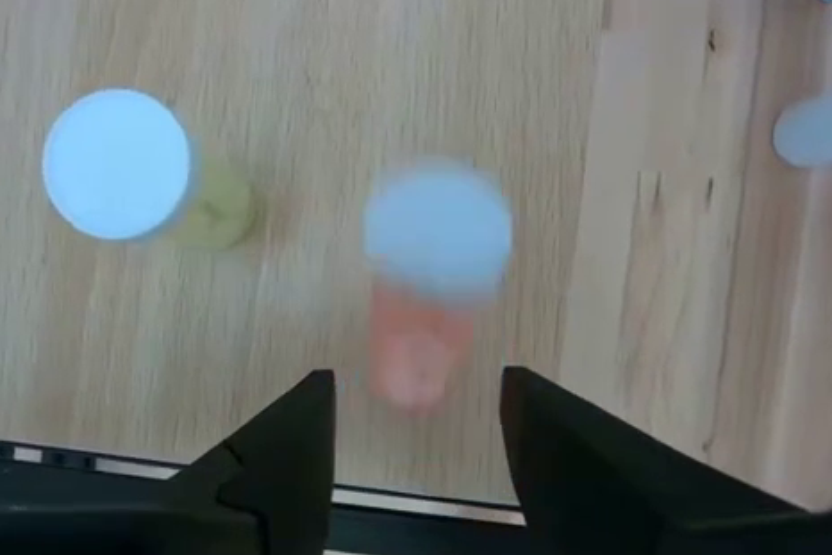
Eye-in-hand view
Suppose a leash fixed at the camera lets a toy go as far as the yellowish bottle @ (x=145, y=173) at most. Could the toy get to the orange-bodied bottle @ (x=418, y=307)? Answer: no
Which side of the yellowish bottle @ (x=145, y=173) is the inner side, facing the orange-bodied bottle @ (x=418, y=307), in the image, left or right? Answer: right
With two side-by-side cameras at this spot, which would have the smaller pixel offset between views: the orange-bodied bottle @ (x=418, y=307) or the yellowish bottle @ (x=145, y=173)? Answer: the orange-bodied bottle
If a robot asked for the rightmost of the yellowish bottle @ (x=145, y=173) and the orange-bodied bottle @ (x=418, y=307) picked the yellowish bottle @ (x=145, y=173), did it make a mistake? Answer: yes
